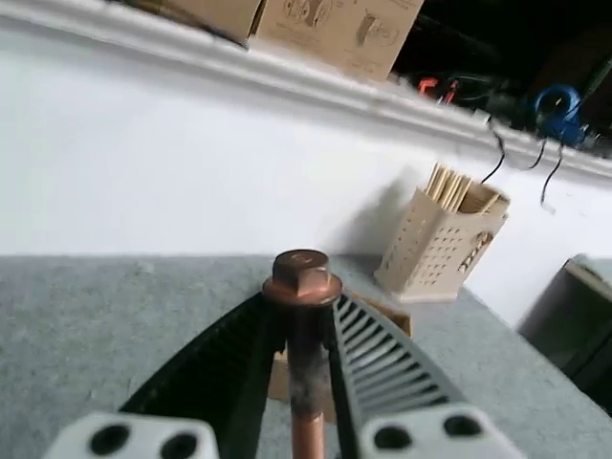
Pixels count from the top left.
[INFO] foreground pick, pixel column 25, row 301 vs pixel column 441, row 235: pixel column 25, row 301
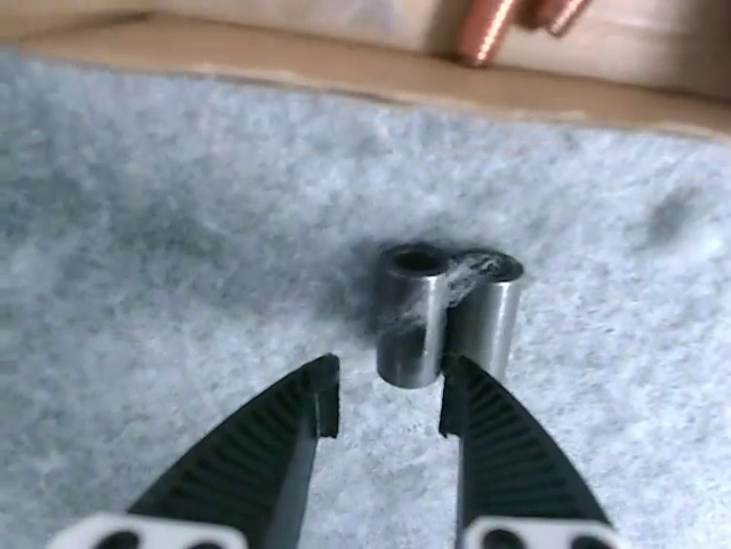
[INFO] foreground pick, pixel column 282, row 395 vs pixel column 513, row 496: pixel column 513, row 496
